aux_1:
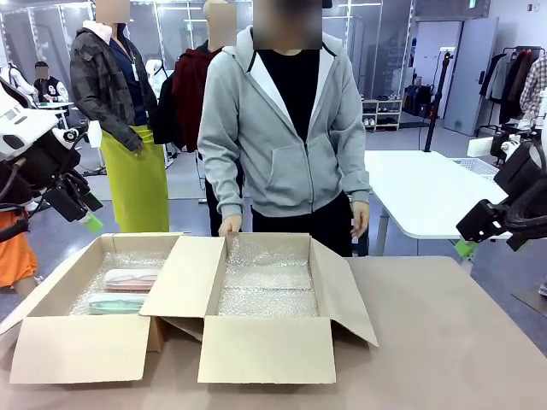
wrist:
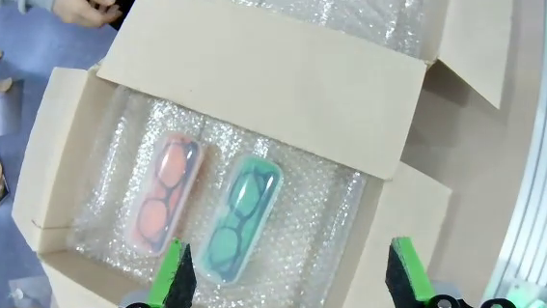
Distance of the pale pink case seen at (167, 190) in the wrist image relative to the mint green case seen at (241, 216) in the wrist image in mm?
111 mm
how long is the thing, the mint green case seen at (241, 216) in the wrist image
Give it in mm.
161 mm
